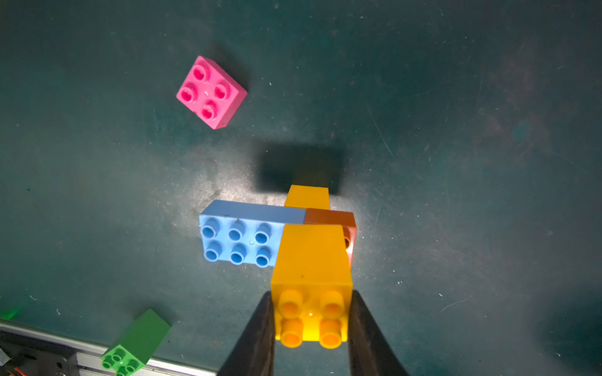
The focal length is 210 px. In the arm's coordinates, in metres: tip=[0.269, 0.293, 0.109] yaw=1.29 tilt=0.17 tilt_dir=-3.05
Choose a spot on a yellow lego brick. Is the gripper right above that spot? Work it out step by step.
Yellow lego brick: at (312, 284)
Where the gripper would land: (306, 305)
Gap right in the picture ≈ 0.002 m
Gap up in the picture ≈ 0.019 m
Picture right, in the arm's axes = (cos(yaw), sin(yaw)) = (cos(1.29), sin(1.29)) = (0.277, 0.961)
Picture up, in the arm's axes = (-sin(yaw), cos(yaw)) = (-0.961, 0.277)
Move = gap right × picture right + gap up × picture up = 0.002 × (0.277, 0.961) + 0.019 × (-0.961, 0.277) = (-0.018, 0.007) m
New position = tip + move = (0.269, 0.293) + (-0.018, 0.007) = (0.251, 0.300) m
Distance to move = √((-0.018)² + 0.007²) = 0.019 m
Lined up (within 0.02 m)? 0.019 < 0.02, so yes
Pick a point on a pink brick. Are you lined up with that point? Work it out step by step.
Pink brick: at (210, 93)
Where the gripper would land: (306, 305)
Gap right in the picture ≈ -0.072 m
Gap up in the picture ≈ 0.090 m
Picture right, in the arm's axes = (cos(yaw), sin(yaw)) = (cos(1.29), sin(1.29)) = (0.277, 0.961)
Picture up, in the arm's axes = (-sin(yaw), cos(yaw)) = (-0.961, 0.277)
Move = gap right × picture right + gap up × picture up = -0.072 × (0.277, 0.961) + 0.090 × (-0.961, 0.277) = (-0.106, -0.044) m
New position = tip + move = (0.269, 0.293) + (-0.106, -0.044) = (0.163, 0.249) m
Distance to move = √((-0.106)² + (-0.044)²) = 0.115 m
Lined up (within 0.02 m)? 0.115 ≥ 0.02, so no
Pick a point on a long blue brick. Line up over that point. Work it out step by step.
Long blue brick: at (241, 229)
Where the gripper would land: (306, 305)
Gap right in the picture ≈ -0.042 m
Gap up in the picture ≈ 0.015 m
Picture right, in the arm's axes = (cos(yaw), sin(yaw)) = (cos(1.29), sin(1.29)) = (0.277, 0.961)
Picture up, in the arm's axes = (-sin(yaw), cos(yaw)) = (-0.961, 0.277)
Move = gap right × picture right + gap up × picture up = -0.042 × (0.277, 0.961) + 0.015 × (-0.961, 0.277) = (-0.026, -0.036) m
New position = tip + move = (0.269, 0.293) + (-0.026, -0.036) = (0.243, 0.257) m
Distance to move = √((-0.026)² + (-0.036)²) = 0.044 m
Lined up before moving (within 0.02 m)? 0.044 ≥ 0.02, so no
